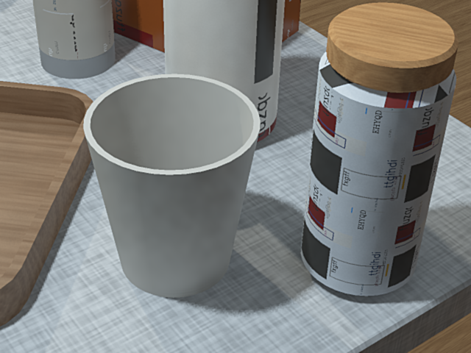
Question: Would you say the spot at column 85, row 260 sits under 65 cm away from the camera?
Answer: yes

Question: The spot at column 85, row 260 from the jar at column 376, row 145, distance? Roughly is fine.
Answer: roughly 17 cm

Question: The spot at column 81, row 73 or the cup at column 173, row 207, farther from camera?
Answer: the spot at column 81, row 73

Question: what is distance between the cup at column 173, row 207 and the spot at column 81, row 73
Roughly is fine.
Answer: roughly 23 cm

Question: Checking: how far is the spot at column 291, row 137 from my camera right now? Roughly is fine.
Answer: roughly 54 cm

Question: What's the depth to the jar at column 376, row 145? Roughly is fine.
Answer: roughly 37 cm

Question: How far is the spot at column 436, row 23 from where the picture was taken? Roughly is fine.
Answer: roughly 37 cm

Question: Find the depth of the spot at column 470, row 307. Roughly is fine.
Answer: roughly 46 cm

